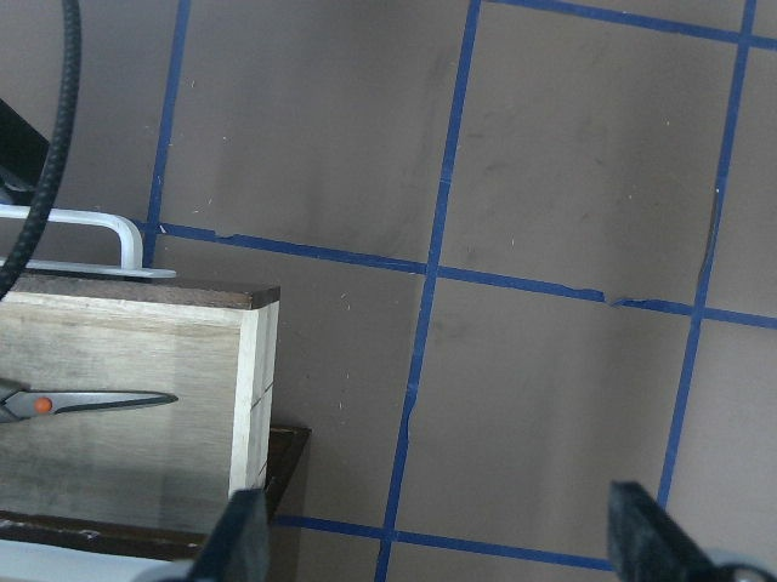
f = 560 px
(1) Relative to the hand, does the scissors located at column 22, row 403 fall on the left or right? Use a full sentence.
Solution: Measured against the claw, the scissors located at column 22, row 403 lies left.
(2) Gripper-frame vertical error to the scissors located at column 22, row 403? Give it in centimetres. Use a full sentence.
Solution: The up/down move of the end effector in its own frame that lines it up with the scissors located at column 22, row 403 is 3.6 cm down.
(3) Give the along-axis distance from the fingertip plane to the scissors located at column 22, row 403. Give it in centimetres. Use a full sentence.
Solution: Along the tool axis, the scissors located at column 22, row 403 sits beyond the tool tip by 20.2 cm.
